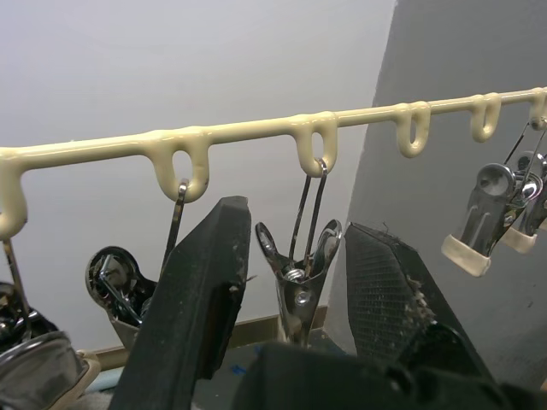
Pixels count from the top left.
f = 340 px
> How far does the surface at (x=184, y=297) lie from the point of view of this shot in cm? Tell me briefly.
6.2 cm from the camera.
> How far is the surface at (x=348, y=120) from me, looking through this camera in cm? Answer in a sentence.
It's about 12.6 cm away.
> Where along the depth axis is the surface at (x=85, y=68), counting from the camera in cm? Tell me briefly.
Depth: 62.1 cm.
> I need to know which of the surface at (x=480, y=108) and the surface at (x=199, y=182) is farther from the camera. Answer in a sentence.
That would be the surface at (x=480, y=108).
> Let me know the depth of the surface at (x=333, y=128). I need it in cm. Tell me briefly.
12.2 cm or so.
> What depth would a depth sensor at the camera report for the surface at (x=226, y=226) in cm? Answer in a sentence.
It's 8.4 cm away.
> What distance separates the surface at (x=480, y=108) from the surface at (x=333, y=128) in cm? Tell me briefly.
roughly 9.7 cm
